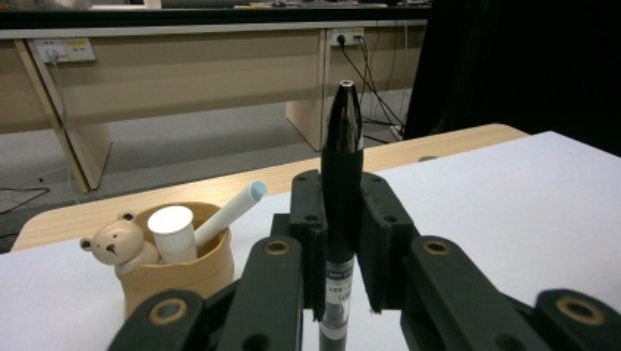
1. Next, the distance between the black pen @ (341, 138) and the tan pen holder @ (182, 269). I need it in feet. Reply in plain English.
Going straight from the black pen @ (341, 138) to the tan pen holder @ (182, 269) covers 0.5 feet.
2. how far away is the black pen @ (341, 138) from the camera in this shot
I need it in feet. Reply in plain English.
The scene depth at the black pen @ (341, 138) is 0.3 feet.
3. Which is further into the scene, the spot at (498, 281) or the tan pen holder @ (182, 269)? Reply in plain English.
Measured from the camera, the farther of the spot at (498, 281) and the tan pen holder @ (182, 269) is the spot at (498, 281).
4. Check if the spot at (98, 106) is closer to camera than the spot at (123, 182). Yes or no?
yes
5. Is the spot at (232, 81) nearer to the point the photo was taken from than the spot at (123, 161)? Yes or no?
yes
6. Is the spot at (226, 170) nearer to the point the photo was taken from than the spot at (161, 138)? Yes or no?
yes
